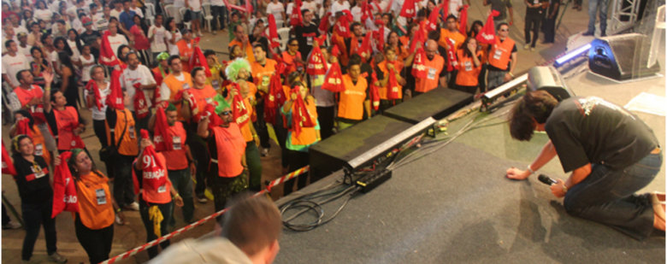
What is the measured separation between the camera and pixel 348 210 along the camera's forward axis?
11.3 ft

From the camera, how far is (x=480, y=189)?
3668mm

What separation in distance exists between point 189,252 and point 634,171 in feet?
9.34

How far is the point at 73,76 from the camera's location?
23.2ft

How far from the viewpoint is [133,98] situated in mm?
5848

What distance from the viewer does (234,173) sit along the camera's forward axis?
4.32m

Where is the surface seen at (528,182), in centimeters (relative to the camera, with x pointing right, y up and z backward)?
(159, -41, -374)

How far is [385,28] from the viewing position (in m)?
8.64

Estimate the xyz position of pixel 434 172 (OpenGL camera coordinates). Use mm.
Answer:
(881, -349, -3984)

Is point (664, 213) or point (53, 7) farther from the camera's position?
point (53, 7)

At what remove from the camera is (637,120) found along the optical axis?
2896 mm

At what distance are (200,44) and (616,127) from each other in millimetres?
11121

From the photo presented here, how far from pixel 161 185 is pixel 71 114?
196cm

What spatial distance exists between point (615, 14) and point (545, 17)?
104 inches

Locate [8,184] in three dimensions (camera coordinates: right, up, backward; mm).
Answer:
(-4217, -689, -5957)

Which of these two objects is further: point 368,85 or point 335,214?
point 368,85

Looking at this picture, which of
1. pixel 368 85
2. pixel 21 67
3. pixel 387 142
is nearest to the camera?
pixel 387 142

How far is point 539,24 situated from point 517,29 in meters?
2.14

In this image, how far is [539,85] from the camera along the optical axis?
425cm

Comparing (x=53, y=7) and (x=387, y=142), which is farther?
(x=53, y=7)

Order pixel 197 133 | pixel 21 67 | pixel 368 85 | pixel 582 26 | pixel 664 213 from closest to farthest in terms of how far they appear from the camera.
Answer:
pixel 664 213
pixel 197 133
pixel 368 85
pixel 21 67
pixel 582 26

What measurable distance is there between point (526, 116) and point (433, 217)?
0.96 metres

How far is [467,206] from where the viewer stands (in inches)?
136
